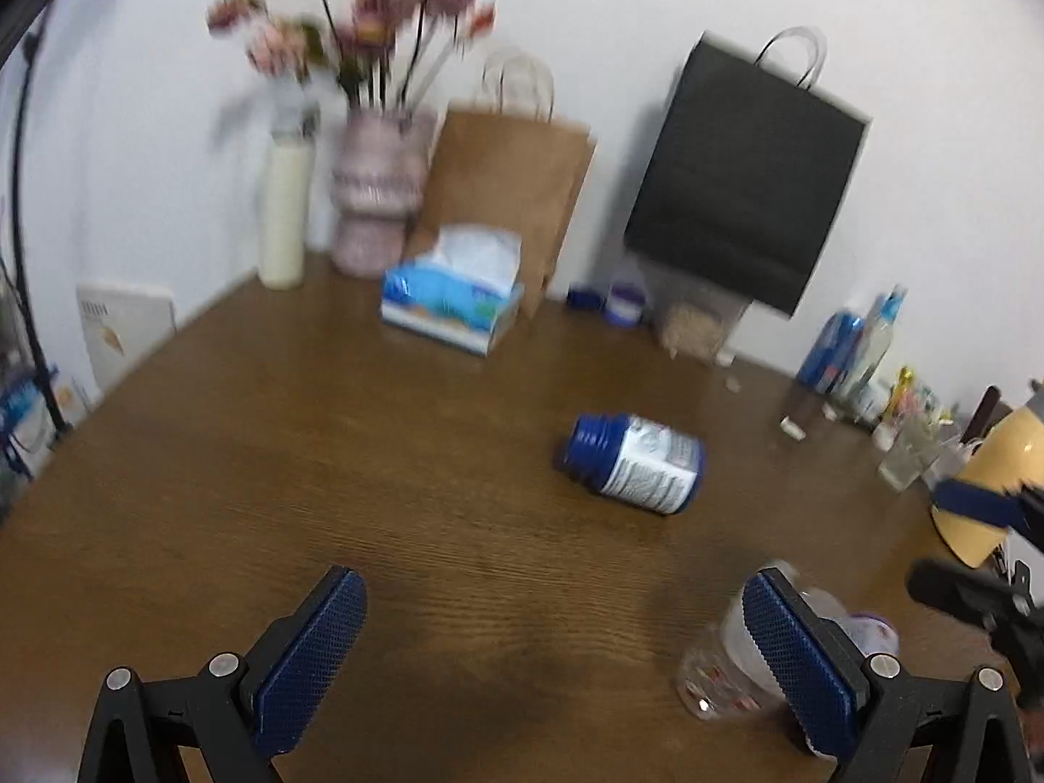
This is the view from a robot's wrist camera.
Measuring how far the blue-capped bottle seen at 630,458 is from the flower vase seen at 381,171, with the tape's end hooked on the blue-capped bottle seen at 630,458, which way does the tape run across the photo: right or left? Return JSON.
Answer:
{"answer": "left"}
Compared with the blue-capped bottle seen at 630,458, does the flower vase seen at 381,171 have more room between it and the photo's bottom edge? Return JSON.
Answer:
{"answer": "yes"}
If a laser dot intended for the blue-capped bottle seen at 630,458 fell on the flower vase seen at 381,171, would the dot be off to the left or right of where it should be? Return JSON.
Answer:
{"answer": "left"}
